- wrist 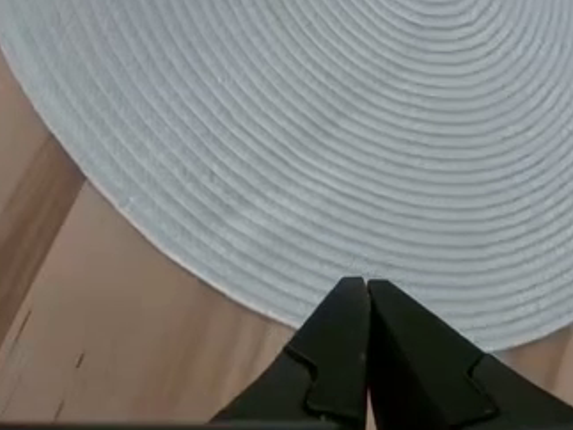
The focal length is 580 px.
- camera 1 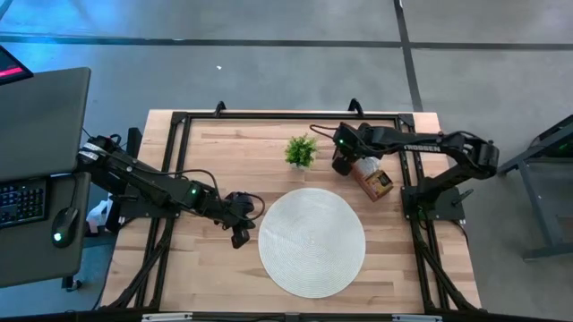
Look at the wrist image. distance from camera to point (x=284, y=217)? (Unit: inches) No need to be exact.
9 inches
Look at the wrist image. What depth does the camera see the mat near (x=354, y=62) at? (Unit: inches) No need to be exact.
10 inches
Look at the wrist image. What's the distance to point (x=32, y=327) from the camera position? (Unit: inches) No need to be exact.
7 inches
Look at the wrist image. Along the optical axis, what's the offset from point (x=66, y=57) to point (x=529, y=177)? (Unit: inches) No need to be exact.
2 inches
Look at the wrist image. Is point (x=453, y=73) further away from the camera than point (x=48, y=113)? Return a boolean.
True
